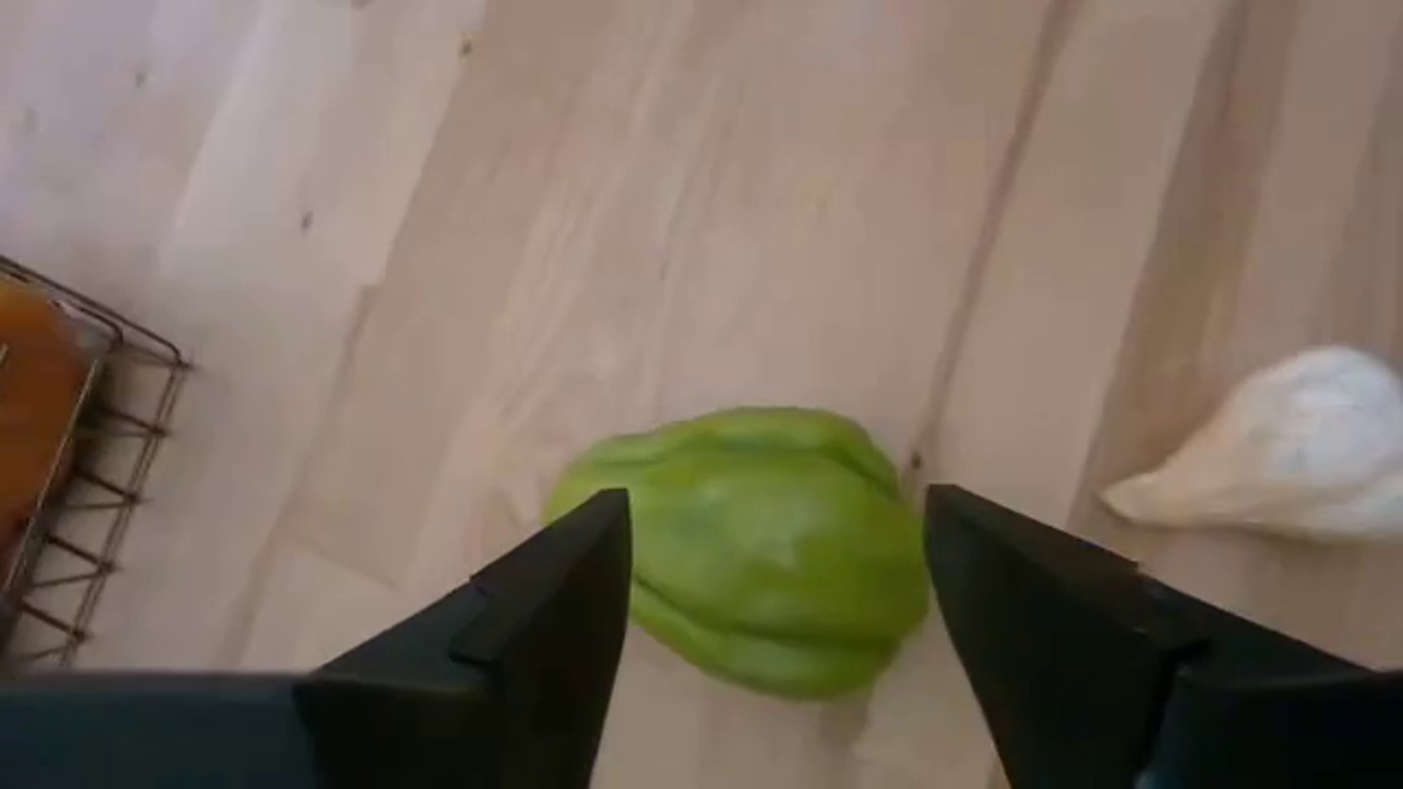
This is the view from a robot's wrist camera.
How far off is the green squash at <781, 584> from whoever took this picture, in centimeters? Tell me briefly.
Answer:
The green squash at <781, 584> is at a depth of 15.6 centimeters.
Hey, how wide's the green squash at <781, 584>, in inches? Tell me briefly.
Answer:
Measured across, the green squash at <781, 584> comes to 2.8 inches.
